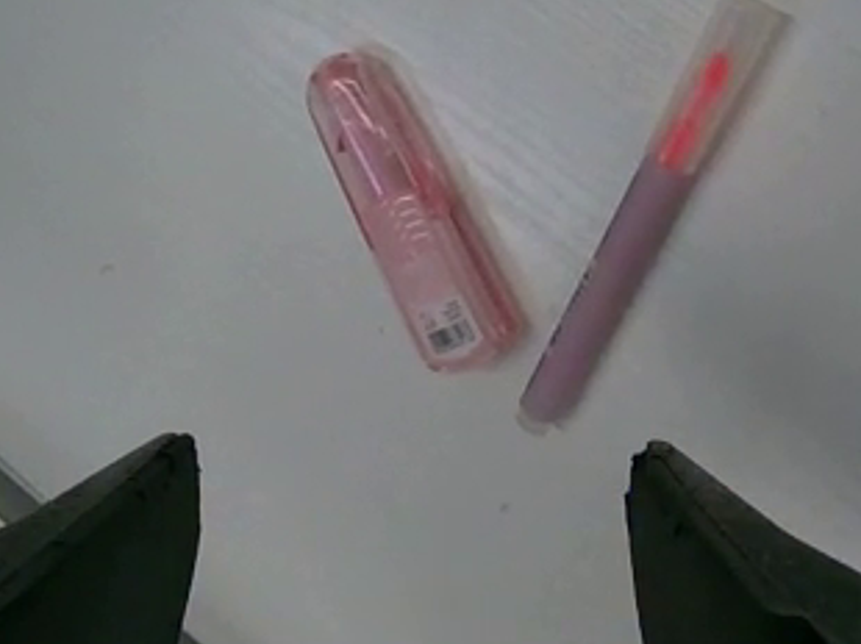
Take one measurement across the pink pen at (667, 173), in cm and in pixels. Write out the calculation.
Actual span ≈ 11.7 cm
Endpoints: (533, 428), (759, 1)
Span in pixels = √((759 − 533)² + (428 − 1)²) = 483 px
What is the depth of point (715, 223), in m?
0.25
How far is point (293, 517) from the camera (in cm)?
34.6
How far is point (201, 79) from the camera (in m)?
0.30
